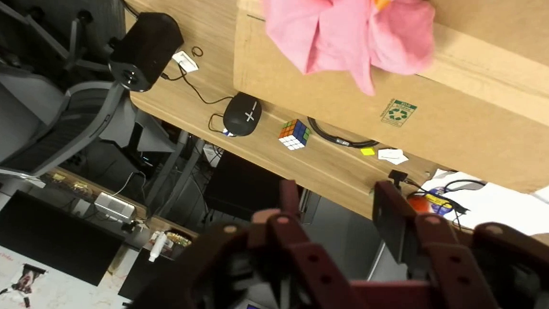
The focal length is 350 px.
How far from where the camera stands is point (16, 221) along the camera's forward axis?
2655 mm

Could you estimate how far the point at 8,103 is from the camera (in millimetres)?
2124

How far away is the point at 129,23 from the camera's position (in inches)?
35.03

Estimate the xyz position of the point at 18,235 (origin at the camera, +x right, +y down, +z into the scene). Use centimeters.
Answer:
(-192.8, 61.1, 263.1)

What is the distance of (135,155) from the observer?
1.84 metres

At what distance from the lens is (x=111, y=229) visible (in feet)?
9.48

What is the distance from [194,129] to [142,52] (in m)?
0.49

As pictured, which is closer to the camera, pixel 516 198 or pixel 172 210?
pixel 516 198

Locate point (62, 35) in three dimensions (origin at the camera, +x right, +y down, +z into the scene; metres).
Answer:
(-1.423, -0.799, 2.355)

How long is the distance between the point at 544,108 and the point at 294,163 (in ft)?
2.82

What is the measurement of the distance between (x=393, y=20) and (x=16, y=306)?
10.835 feet

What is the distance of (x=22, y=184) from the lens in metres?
2.78

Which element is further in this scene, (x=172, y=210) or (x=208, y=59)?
(x=172, y=210)

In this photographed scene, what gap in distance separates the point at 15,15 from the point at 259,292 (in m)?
2.65

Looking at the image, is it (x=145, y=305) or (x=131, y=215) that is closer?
(x=145, y=305)

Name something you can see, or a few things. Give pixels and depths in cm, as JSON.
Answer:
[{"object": "pink shirt", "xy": [343, 33], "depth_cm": 35.8}]

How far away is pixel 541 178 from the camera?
475 millimetres

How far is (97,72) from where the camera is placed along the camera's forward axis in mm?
2485
